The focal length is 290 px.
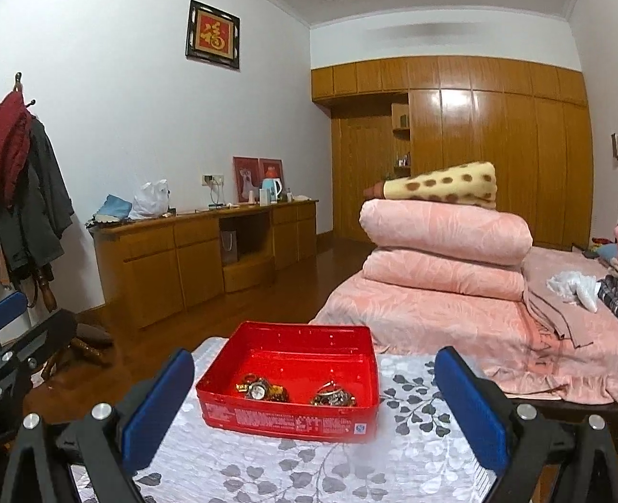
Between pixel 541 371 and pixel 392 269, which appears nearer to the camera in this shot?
pixel 541 371

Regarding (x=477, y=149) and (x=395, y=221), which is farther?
(x=477, y=149)

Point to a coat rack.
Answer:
(49, 296)

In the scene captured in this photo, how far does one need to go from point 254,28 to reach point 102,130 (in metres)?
2.073

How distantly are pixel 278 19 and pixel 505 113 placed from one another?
288.4 cm

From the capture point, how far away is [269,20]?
2.660 metres

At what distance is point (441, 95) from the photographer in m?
2.808

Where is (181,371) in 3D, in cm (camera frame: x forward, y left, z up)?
(9.7, 4.8, -4.4)

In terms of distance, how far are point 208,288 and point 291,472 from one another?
5.879 ft

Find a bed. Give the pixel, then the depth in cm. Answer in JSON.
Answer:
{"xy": [481, 318], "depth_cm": 78.4}

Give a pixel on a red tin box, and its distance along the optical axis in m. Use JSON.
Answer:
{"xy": [287, 416], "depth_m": 0.328}

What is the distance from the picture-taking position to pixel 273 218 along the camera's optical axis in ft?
8.189

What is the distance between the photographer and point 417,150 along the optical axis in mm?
3110

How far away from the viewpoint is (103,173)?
1.564 metres

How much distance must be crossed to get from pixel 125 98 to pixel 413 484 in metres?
2.394

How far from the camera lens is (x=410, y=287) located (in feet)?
3.384

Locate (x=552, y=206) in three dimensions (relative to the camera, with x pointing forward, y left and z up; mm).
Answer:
(2404, -2693, 546)

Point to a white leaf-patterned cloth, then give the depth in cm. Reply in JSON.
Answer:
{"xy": [294, 490], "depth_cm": 25.4}

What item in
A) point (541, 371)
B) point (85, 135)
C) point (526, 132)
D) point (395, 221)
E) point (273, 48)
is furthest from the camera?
point (273, 48)

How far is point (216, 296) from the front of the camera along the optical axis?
2023mm

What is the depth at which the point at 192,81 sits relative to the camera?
2058mm

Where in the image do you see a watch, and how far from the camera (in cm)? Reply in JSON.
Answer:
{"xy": [261, 390], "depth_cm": 42.4}
